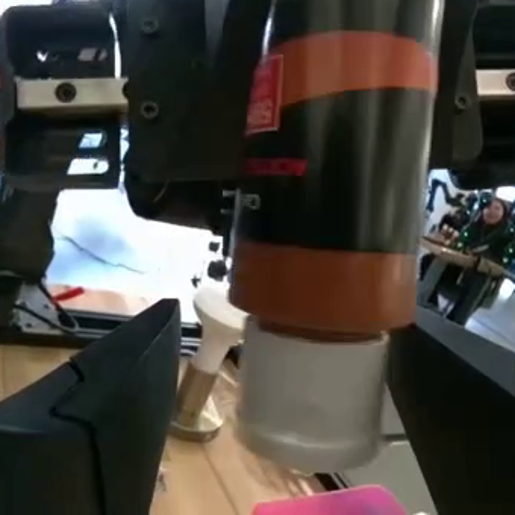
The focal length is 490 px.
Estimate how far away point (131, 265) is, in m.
3.125
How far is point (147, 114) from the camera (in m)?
0.138
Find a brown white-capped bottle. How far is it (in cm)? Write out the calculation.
Pixel: (330, 199)
Edge pixels: (245, 206), (422, 225)
Size in pixels = √((422 - 245)² + (225 - 206)²) = 178 px
Physical size ≈ 2.8 cm
Depth = focal length × physical size / size in pixels = 490 × 2.8 / 178 = 7.7 cm
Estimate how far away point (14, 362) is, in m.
0.593
